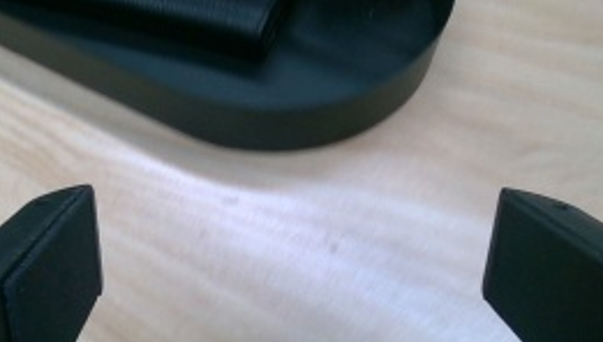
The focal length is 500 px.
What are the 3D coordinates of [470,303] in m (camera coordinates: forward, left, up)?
(0.175, -0.057, -0.045)

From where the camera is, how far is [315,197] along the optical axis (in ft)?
0.63

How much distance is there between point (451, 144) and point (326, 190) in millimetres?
55

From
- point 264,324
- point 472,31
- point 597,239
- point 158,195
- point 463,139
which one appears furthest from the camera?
point 472,31

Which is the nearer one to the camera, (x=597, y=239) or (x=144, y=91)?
(x=597, y=239)

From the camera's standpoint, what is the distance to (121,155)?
0.20 meters

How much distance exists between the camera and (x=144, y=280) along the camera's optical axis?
0.17 m

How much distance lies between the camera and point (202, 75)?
0.721ft

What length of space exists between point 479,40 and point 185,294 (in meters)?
0.17

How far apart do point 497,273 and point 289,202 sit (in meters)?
0.10

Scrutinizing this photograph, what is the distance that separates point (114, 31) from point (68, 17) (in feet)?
0.08

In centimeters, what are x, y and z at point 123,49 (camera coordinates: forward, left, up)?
(22.5, 8.2, 5.5)

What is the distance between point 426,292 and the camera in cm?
17.6

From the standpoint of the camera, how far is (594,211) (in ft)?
0.65

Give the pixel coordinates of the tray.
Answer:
(340,93)

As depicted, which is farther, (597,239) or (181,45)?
(181,45)

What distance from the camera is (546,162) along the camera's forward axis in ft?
0.68

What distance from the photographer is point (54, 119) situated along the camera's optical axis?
0.670 feet
